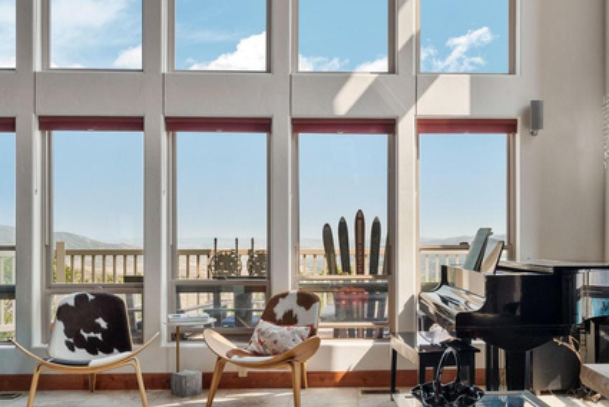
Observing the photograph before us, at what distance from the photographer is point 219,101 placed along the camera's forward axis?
5615mm

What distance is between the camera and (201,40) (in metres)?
5.79

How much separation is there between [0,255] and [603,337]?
5066 mm

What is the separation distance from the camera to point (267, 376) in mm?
5339

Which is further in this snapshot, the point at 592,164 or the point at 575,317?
the point at 592,164

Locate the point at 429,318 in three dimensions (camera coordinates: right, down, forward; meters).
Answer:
(1.04, 0.95, 5.12)

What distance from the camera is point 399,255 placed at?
5448mm

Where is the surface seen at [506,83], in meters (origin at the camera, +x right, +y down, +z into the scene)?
(1.76, -1.02, 5.43)

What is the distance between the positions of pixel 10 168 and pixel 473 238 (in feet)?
13.0

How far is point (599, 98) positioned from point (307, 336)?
10.5 ft

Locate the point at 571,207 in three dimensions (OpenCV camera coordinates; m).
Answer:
(2.31, 0.04, 5.32)

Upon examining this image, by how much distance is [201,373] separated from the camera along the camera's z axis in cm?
535

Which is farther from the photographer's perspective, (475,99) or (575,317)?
(475,99)

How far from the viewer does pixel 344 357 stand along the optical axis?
5327 millimetres

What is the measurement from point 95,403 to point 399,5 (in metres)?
4.04

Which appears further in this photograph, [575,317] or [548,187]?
[548,187]

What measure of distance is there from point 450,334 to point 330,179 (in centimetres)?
189

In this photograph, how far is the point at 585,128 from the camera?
5345 millimetres

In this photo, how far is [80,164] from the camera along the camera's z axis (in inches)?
229

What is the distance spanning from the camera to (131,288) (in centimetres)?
573

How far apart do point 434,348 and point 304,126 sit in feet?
7.43
